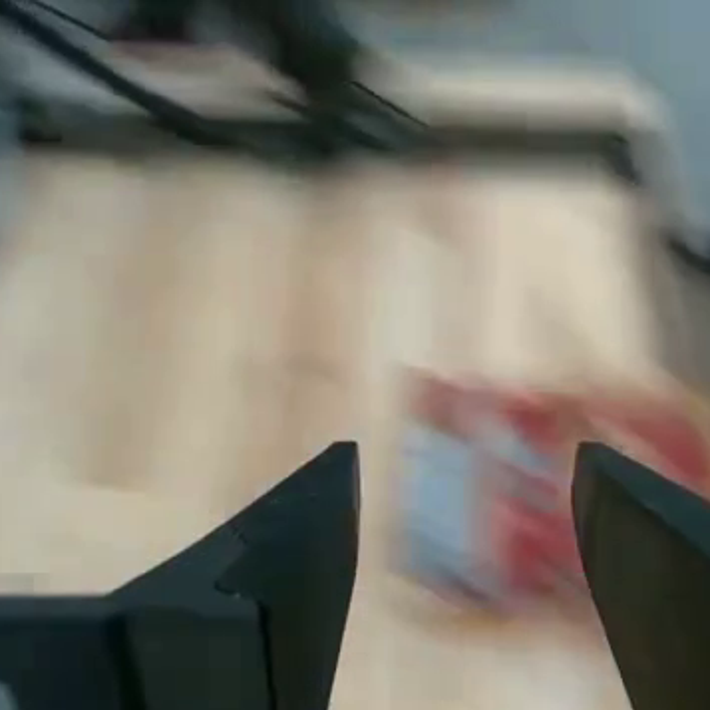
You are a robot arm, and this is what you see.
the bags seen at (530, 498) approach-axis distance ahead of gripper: 33.5 centimeters.
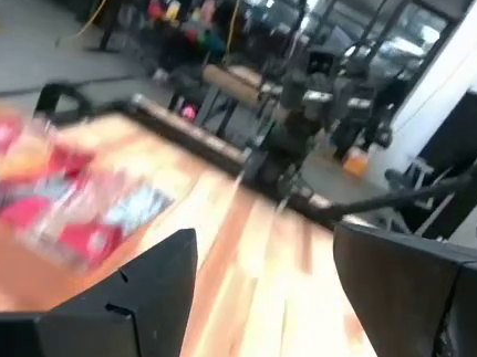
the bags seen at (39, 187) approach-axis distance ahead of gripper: 23.0 centimeters.
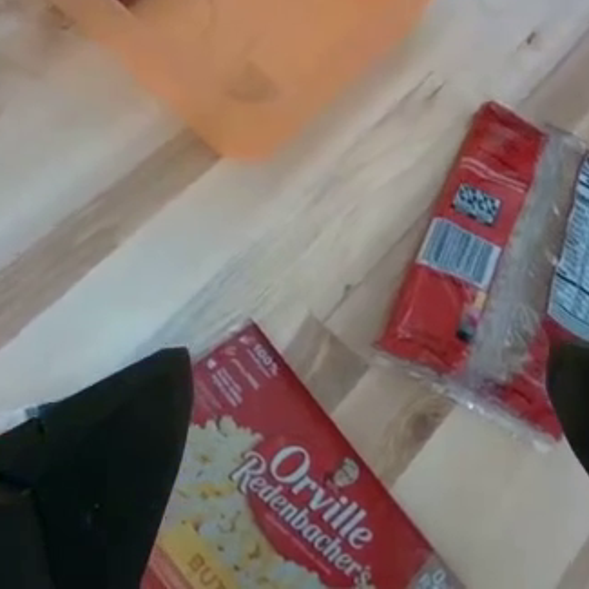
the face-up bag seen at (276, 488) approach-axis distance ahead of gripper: 12.0 centimeters.
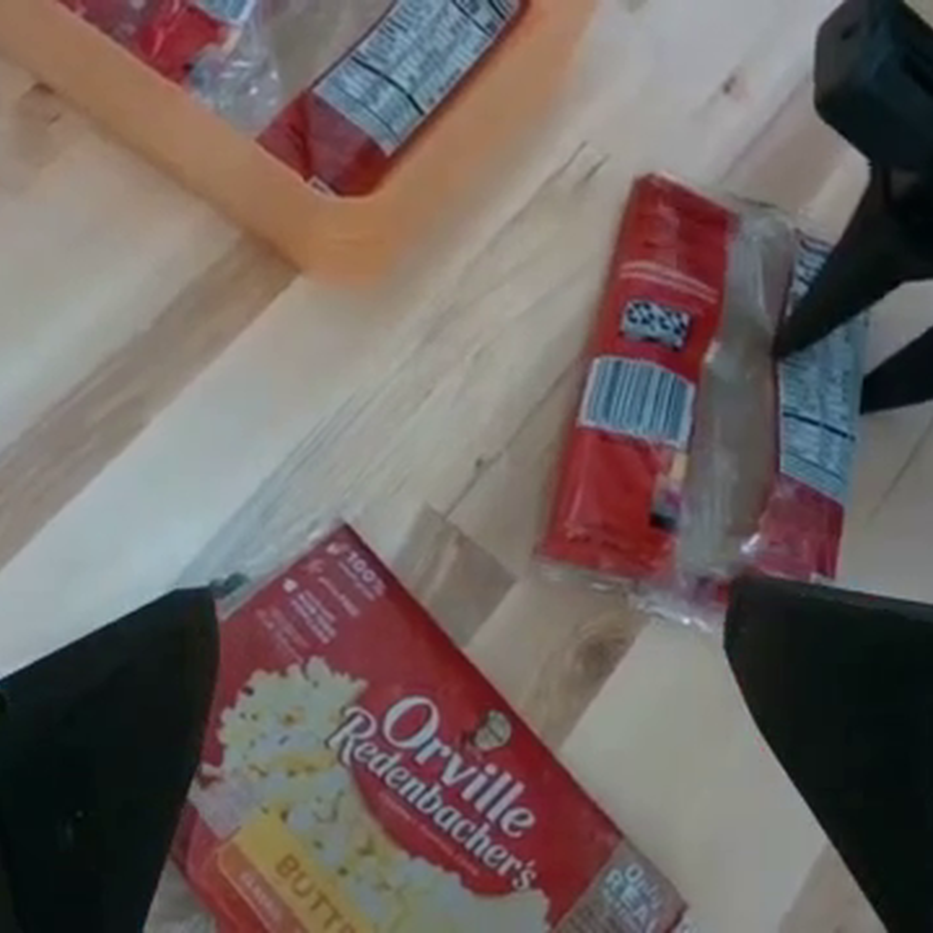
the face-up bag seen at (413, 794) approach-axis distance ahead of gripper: 11.7 centimeters.
